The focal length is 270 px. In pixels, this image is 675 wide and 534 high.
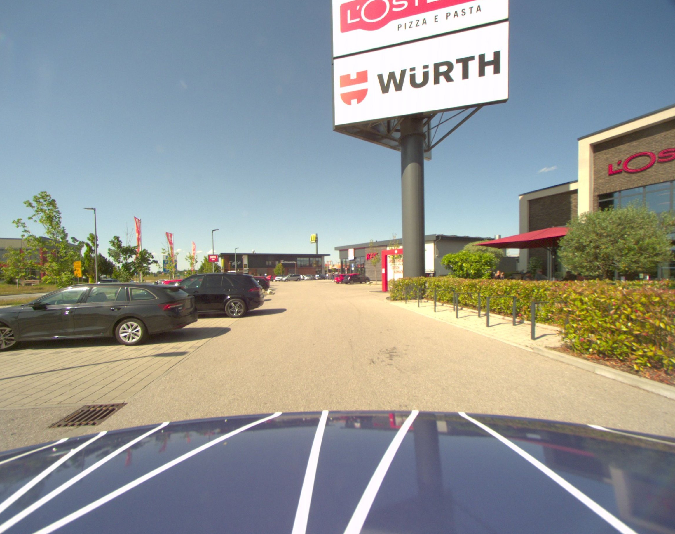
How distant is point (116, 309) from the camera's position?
230 inches

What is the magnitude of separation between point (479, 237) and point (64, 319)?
39839 millimetres

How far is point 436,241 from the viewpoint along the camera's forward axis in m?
32.0

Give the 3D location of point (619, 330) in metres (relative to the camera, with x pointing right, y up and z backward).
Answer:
(3.90, -0.89, -3.85)

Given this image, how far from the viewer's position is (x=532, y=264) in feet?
63.8

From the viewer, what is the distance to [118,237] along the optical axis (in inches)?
654

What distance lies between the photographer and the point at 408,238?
14618mm

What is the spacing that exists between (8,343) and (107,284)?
35.9m

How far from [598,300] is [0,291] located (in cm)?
6011

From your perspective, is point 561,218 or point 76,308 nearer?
point 76,308

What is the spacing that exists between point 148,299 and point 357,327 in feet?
18.5

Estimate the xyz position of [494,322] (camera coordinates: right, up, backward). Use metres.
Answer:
(4.78, -1.70, -8.29)

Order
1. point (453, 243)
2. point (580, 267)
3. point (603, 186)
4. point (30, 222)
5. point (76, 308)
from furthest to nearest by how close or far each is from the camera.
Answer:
point (453, 243)
point (603, 186)
point (30, 222)
point (580, 267)
point (76, 308)

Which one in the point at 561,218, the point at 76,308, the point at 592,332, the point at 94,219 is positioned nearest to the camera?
the point at 592,332

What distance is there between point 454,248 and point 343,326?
29.3 metres

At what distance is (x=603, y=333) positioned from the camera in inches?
159

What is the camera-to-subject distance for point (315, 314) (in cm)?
1105

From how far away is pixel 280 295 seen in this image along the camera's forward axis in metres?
22.7

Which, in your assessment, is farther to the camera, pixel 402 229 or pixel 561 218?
pixel 561 218

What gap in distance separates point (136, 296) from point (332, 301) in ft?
36.3

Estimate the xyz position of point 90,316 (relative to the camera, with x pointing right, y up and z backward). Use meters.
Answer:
(-5.52, -1.10, -5.63)

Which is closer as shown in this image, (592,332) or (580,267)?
(592,332)

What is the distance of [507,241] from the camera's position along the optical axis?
12207 mm
